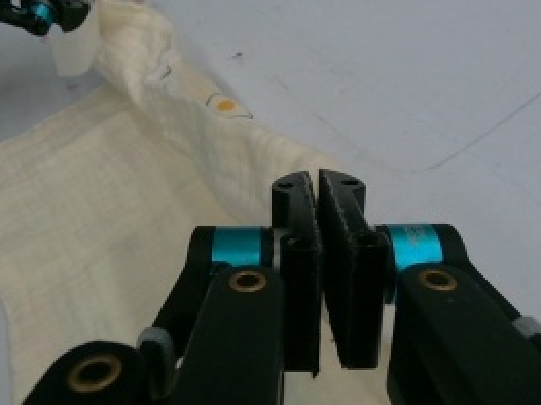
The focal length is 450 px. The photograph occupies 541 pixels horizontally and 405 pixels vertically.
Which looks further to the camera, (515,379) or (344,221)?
(344,221)

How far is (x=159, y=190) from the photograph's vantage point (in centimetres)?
26.1

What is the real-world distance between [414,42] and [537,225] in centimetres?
14.3

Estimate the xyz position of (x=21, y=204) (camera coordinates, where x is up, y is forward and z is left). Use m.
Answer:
(-0.001, 0.283, 0.159)

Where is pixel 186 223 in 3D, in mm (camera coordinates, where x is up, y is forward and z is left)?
(-11, 242, 46)

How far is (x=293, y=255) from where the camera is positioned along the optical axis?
3.08 inches

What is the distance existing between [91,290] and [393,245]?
0.194 m

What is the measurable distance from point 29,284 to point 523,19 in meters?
0.328

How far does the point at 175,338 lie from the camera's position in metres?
0.071

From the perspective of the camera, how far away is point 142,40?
277 millimetres

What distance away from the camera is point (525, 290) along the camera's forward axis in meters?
0.181

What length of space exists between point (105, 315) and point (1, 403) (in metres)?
0.060

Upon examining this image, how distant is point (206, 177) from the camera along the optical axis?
0.808 ft

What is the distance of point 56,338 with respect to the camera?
8.70 inches

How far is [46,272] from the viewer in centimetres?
24.6

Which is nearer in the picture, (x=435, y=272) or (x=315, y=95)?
(x=435, y=272)
